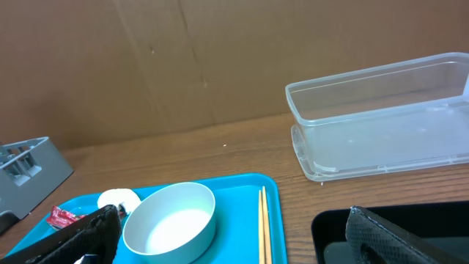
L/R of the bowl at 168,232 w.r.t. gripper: Left
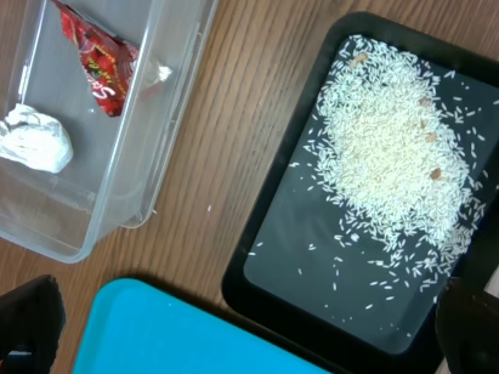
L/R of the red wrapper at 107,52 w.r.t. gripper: Left
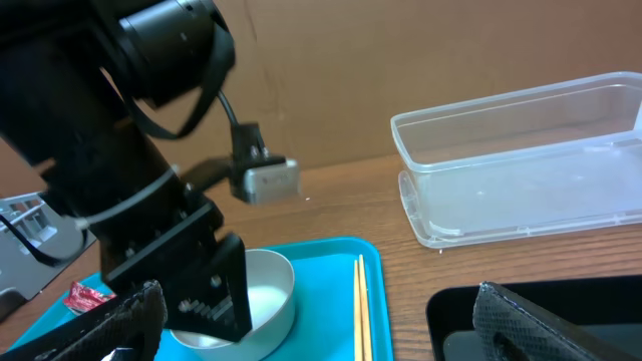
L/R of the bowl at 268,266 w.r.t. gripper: Left
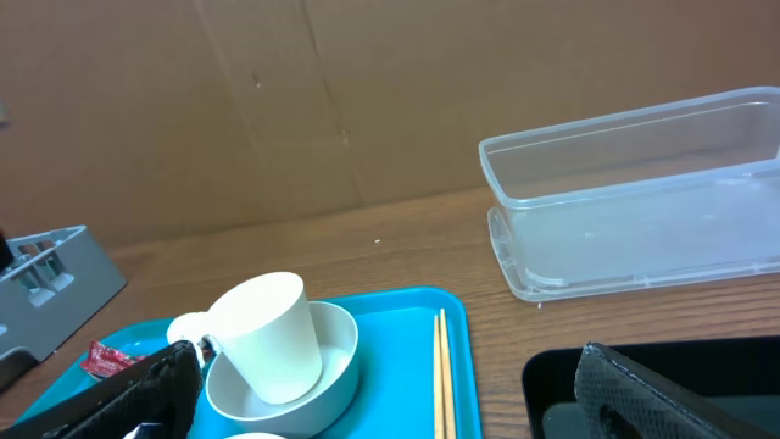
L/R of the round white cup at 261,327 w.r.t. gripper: Left
